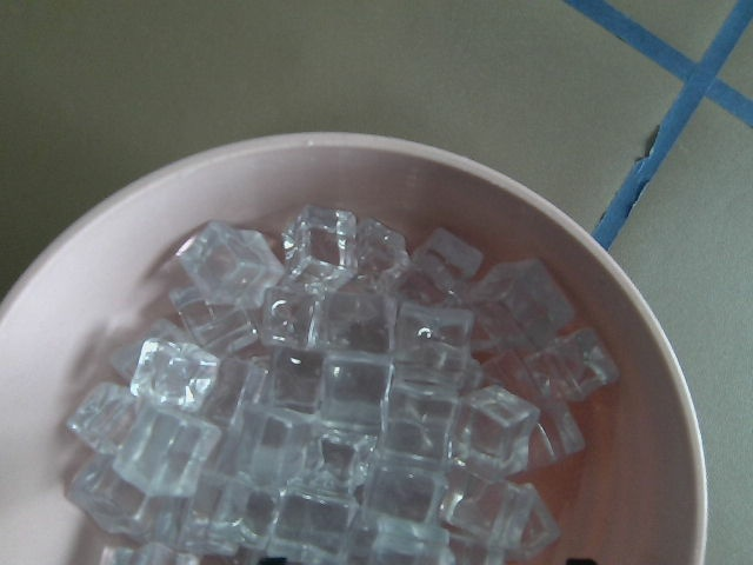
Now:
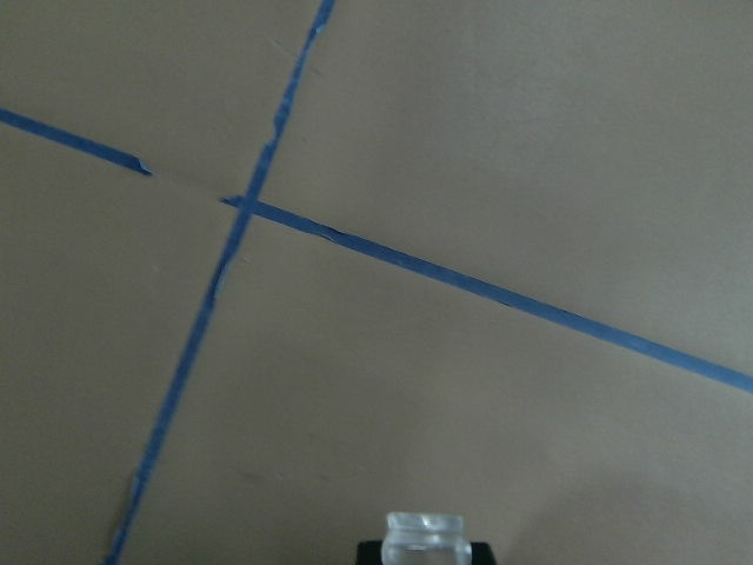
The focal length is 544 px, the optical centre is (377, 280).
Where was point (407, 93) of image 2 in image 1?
out of view
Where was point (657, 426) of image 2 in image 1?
[474, 49]
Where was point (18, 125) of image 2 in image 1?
out of view
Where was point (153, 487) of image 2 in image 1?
out of view
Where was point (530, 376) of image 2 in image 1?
out of view
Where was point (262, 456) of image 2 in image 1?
out of view
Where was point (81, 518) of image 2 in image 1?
out of view
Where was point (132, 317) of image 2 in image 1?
out of view
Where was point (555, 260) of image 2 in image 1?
out of view
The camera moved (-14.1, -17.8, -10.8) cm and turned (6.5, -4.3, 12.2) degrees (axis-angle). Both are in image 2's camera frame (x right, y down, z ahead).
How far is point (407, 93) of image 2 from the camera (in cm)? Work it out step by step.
In image 1: out of view, so can't triangulate
Estimated depth ≈ 38.7 cm
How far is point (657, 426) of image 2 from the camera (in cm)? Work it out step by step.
In image 1: (474, 49)
Lens distortion: small
With the camera's turn undone = (474, 49) rotated by (-6.5, 4.3, -12.2) degrees = (468, 97)
Shift in y = 97 − 426 = -329 px
Pixels from centre = 97 − 280 = -183 px
Depth = (focal length × move down − pixels from centre × move ahead) ÷ shift = (544 × (-17.8) − (-183) × (-10.8)) ÷ (-329) = (-9683.2 − 1976.4) ÷ (-329) = -11659.6 ÷ (-329) = 35.4 cm
